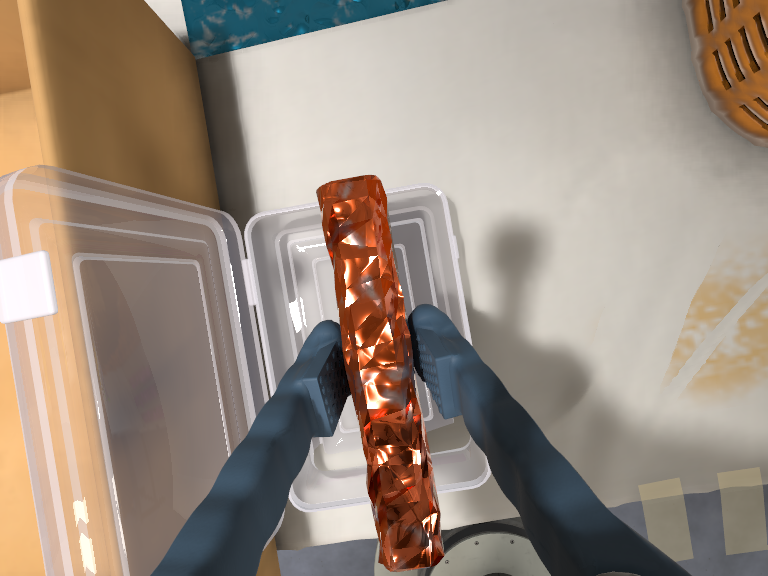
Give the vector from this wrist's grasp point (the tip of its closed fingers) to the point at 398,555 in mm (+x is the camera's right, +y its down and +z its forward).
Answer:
(6, 71, -30)

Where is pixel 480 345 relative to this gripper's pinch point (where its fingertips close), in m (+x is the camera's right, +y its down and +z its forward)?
(0.059, 0.009, 0.064)

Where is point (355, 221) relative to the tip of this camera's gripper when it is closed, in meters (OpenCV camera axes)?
(-0.009, -0.050, -0.029)

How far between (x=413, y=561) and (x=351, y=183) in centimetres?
13.8

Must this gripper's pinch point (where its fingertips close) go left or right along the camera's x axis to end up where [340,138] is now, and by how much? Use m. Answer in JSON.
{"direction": "left", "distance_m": 0.025}

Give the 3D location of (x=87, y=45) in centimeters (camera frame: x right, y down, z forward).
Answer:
(-11.1, -9.1, 15.0)

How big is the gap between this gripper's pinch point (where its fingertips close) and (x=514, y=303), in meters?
0.102

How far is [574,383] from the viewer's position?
0.235m

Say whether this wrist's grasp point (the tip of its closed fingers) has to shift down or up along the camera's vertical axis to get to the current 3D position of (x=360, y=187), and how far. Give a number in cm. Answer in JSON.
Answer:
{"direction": "up", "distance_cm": 6.2}

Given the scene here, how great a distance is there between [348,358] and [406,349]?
0.85 inches

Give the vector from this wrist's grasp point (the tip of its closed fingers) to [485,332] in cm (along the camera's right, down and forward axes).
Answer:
(6.2, 0.1, 6.4)

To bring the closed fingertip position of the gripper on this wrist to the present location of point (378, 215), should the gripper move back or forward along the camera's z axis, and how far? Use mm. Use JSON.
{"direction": "back", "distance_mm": 30}

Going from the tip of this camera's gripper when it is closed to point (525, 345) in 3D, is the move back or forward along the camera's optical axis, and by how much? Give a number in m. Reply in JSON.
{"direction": "forward", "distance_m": 0.064}

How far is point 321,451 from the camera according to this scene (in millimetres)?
243

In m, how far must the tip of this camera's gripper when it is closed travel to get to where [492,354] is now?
0.093

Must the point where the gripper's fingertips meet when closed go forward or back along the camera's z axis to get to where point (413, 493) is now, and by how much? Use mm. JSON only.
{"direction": "back", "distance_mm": 29}

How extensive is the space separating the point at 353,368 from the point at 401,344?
0.064 ft

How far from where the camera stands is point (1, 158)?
0.247 m

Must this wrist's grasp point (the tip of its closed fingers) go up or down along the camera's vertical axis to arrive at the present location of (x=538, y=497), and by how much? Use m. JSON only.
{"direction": "down", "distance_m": 0.017}

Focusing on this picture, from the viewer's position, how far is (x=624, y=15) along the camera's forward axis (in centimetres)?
23.6
